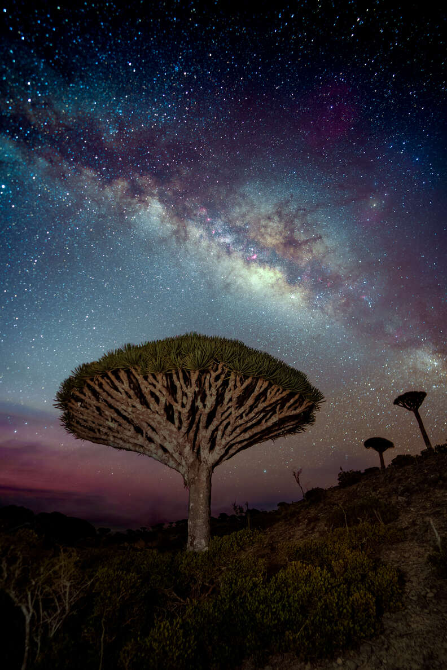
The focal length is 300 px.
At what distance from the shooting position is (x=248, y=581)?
6.46 metres

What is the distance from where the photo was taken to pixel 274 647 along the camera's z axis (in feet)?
16.5

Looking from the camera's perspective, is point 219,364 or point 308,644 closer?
point 308,644

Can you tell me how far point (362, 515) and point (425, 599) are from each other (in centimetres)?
497

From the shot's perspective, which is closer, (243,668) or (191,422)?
(243,668)

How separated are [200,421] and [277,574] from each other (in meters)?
4.64

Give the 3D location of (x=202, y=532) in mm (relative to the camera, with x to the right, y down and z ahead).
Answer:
(-635, 6099, 9352)

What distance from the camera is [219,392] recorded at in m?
10.5

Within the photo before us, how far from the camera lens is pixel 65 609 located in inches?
210

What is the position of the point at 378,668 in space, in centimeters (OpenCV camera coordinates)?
(221, 475, 432)

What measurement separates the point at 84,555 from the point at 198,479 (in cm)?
416

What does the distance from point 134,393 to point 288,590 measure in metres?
6.54

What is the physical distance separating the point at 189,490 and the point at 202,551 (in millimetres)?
1692

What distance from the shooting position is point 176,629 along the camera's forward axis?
508cm

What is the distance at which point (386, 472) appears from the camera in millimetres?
14961

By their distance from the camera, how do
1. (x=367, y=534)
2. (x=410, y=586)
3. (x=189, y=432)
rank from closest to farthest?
(x=410, y=586) → (x=367, y=534) → (x=189, y=432)

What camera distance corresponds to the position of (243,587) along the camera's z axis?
627 cm

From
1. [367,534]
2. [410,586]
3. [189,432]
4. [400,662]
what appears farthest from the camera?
[189,432]

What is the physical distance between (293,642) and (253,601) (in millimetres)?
963

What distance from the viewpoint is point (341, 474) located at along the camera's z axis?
59.8 ft

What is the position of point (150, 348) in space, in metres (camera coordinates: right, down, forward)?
(-2.40, 0.46, 10.05)

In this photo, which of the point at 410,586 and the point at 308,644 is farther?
the point at 410,586

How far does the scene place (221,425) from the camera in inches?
399
